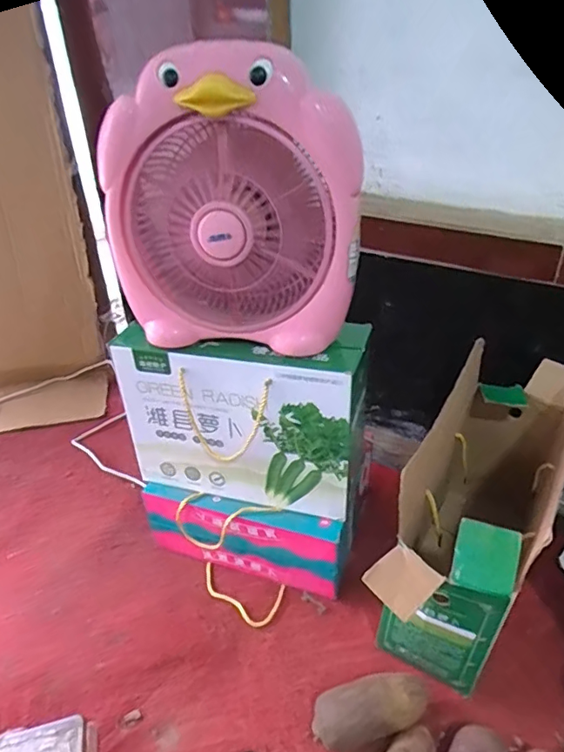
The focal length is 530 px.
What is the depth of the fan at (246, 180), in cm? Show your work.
Opposite edges: (230, 40), (230, 338)
Physical size ≈ 38.7 cm
Apparent size = 338 − 40 = 298 px
Distance from the camera = focal length × physical size ÷ apparent size = 530 × 38.7 ÷ 298 = 68.8 cm
